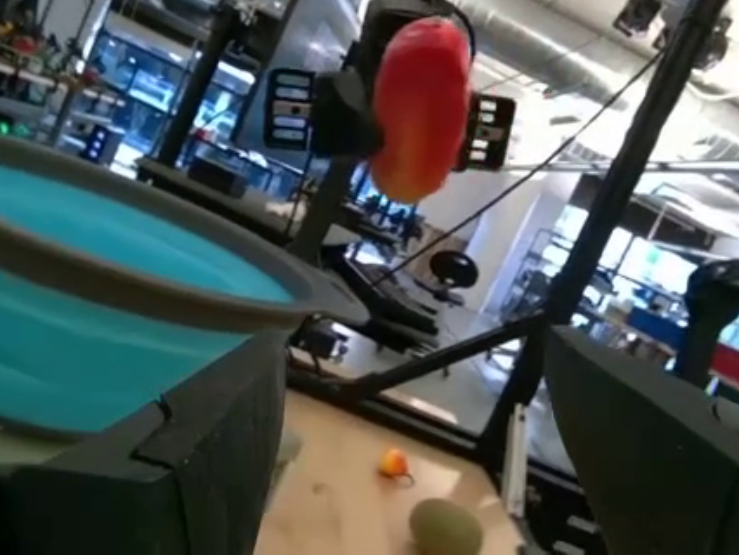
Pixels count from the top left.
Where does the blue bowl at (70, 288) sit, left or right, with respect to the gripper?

Left.

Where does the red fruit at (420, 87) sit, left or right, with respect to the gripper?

Right.

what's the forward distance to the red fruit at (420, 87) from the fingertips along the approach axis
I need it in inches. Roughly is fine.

Approx. 8 inches.

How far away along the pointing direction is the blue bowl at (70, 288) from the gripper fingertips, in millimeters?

Approx. 54 millimeters.

